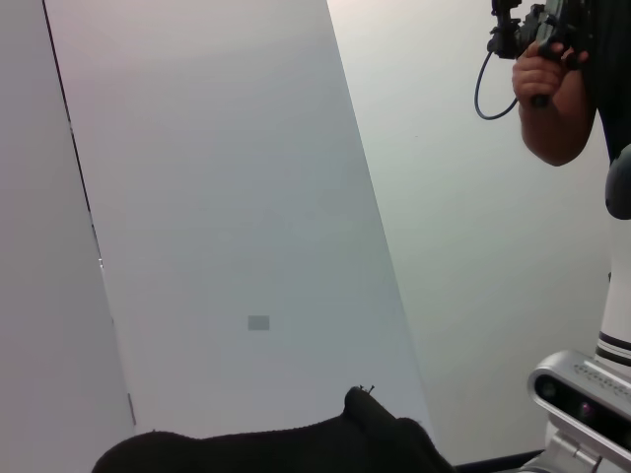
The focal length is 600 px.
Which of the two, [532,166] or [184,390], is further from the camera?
[532,166]

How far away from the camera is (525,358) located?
1.713m

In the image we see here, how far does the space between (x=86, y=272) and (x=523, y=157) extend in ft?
4.335

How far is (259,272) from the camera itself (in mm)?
840

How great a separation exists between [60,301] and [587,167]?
1.486 meters

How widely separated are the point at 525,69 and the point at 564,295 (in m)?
1.077

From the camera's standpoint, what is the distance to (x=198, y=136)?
856 millimetres

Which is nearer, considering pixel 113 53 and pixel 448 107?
pixel 113 53

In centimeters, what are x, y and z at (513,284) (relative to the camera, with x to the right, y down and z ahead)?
(58.1, 12.8, 171.9)

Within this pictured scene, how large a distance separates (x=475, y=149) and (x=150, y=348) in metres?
1.219

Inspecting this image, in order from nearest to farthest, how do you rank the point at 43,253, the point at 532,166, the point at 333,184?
the point at 43,253 → the point at 333,184 → the point at 532,166

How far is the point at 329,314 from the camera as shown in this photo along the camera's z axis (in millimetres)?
835

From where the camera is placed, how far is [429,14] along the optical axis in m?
1.763

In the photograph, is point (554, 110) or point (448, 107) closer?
point (554, 110)

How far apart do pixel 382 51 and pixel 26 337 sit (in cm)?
139.3

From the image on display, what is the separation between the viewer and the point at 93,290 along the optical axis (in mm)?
824

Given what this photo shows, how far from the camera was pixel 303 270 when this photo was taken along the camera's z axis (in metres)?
0.839

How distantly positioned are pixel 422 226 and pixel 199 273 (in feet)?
3.410

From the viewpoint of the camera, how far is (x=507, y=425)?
1.715m

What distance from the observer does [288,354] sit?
0.831 meters

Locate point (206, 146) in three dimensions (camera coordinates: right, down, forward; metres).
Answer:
(-0.145, -0.133, 0.855)

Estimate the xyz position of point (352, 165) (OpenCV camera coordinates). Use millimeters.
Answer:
(62, -105, 849)

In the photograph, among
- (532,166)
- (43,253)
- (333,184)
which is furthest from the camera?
(532,166)
